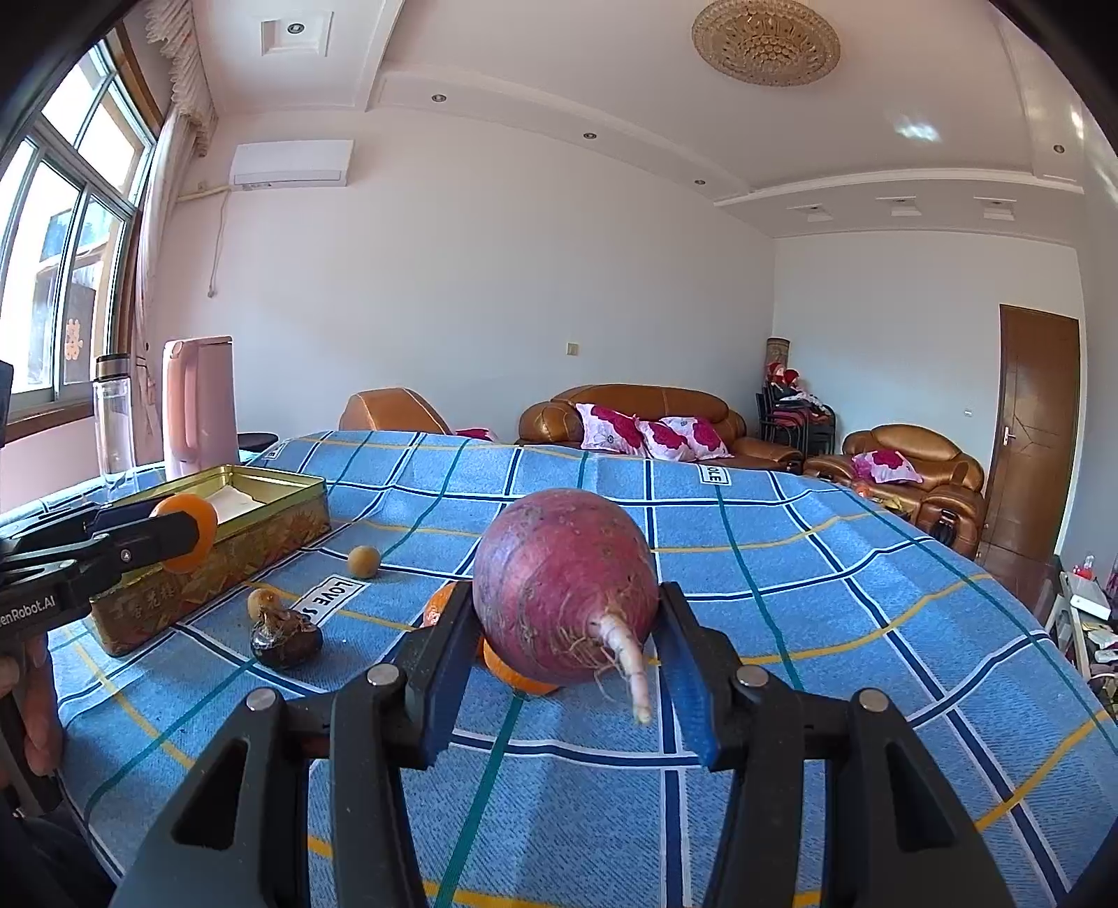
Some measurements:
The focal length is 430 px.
> Of the two sideways gaps around the pink kettle, is the gap to the left border the smaller one? Answer in JSON.
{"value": "yes"}
> Does reaching the pink kettle with the camera take a longer move than reaching the small tan round fruit at [363, 559]? Answer in JSON.
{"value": "yes"}
> Does the round purple-red radish sit sideways between the pink kettle and the image's left edge? Answer in JSON.
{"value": "no"}
> In image pixels, stepping by dx = x of the small tan round fruit at [363, 559] minus x of the round purple-red radish moves you which way, left or right? Answer in JSON.
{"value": "left"}
> Would the small tan round fruit at [363, 559] need a longer hook than the round purple-red radish to pull it in to the camera? Answer in JSON.
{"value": "yes"}
> Suppose we store range-from-camera for the round purple-red radish and the pink kettle. Which gets the maximum of the two ranges, the pink kettle or the round purple-red radish? Answer in JSON.
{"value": "the pink kettle"}
